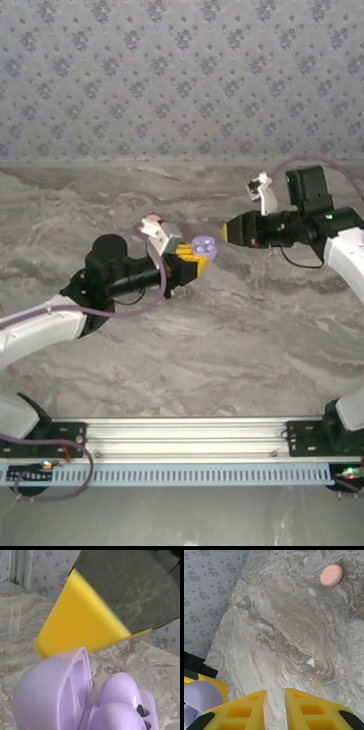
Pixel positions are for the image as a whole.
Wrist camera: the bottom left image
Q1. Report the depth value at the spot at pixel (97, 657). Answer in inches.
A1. Roughly 21.8 in from the viewpoint.

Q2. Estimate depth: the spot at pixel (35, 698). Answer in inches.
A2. The spot at pixel (35, 698) sits about 2.7 in away.

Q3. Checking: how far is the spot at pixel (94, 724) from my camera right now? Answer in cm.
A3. Approximately 7.1 cm.

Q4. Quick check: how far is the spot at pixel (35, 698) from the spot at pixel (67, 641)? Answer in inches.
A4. ~2.5 in

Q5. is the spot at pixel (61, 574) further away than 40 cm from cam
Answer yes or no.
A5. yes

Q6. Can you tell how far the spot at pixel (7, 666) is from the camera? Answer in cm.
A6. The spot at pixel (7, 666) sits about 48.2 cm away.

